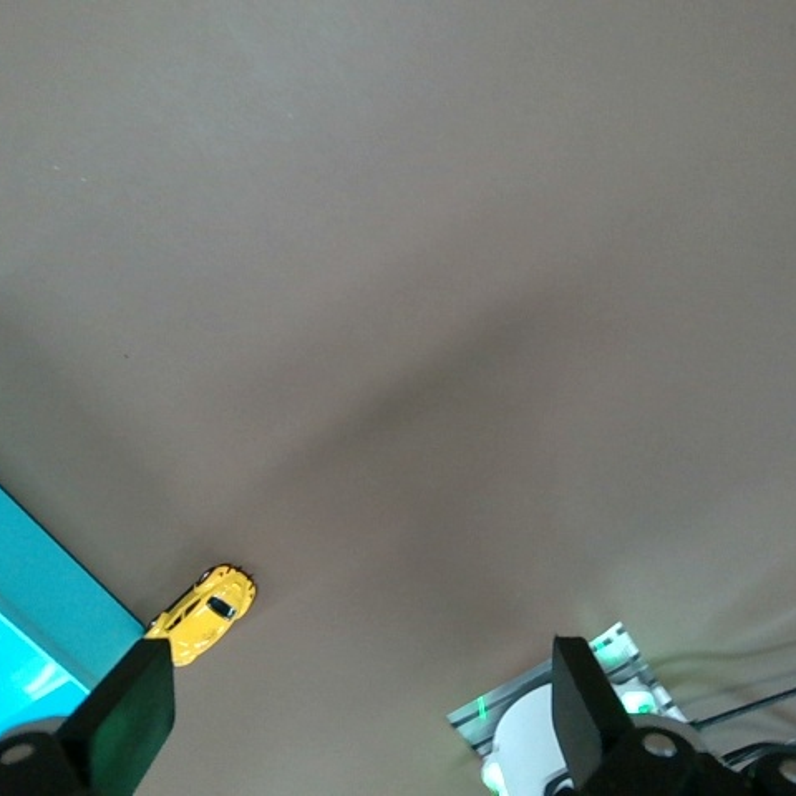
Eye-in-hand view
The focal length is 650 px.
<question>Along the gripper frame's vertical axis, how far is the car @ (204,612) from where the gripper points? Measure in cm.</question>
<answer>13.8 centimetres down</answer>
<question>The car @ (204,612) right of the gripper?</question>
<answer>no</answer>
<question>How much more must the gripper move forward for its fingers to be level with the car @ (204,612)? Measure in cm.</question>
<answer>34.8 centimetres</answer>
